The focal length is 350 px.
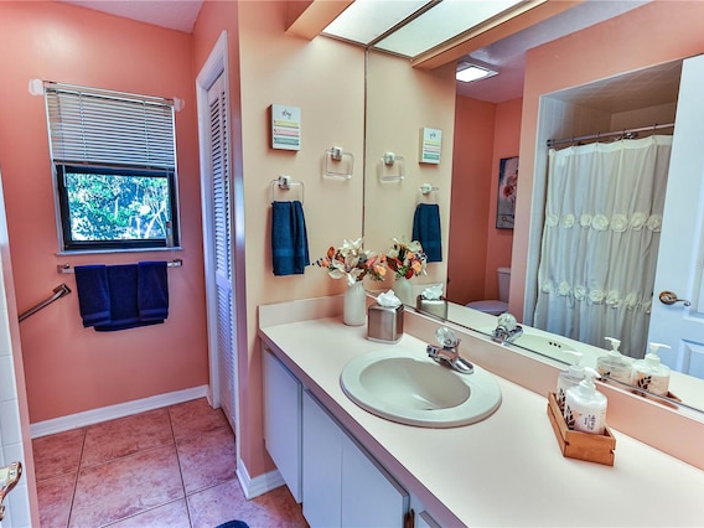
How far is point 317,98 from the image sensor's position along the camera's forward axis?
64.8 inches

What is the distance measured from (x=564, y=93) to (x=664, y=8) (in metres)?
0.26

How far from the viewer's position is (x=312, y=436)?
126cm

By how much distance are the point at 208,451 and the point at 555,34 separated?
8.39 ft

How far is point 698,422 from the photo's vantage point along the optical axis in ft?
2.57

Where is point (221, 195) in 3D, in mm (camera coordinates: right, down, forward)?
(-786, -412, 2072)

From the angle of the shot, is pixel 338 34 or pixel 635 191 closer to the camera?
pixel 635 191

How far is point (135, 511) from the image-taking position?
1.65 m

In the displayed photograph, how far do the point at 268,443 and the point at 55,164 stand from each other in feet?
6.60

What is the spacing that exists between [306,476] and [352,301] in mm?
743

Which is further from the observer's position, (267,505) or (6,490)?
(267,505)

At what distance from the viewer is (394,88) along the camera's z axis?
5.72 feet

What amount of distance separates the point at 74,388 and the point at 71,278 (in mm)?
730

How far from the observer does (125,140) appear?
7.15 ft

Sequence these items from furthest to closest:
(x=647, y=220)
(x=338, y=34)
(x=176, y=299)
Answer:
(x=176, y=299)
(x=338, y=34)
(x=647, y=220)

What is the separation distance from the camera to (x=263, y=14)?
1480 millimetres

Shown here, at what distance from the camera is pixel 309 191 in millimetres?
1678

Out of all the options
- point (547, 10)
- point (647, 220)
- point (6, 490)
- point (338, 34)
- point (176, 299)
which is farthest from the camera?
point (176, 299)

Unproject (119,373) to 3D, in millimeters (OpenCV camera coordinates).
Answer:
(-1586, 748, 2339)

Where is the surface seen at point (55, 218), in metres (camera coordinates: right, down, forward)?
(-1.78, -0.27, 2.05)

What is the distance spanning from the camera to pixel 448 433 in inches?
34.8

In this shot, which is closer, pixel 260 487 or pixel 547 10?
pixel 547 10

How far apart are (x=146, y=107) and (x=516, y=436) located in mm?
2612
